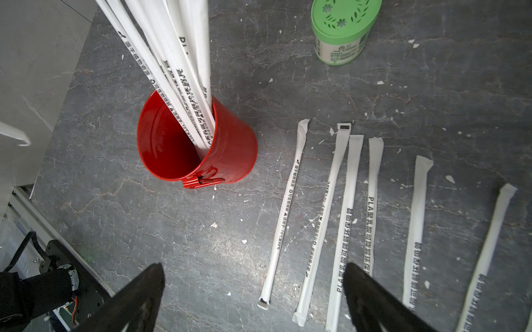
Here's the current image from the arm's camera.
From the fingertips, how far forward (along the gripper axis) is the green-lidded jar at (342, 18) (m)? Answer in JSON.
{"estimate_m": 0.180}

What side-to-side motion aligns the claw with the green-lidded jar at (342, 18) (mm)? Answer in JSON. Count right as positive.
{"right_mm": 90}

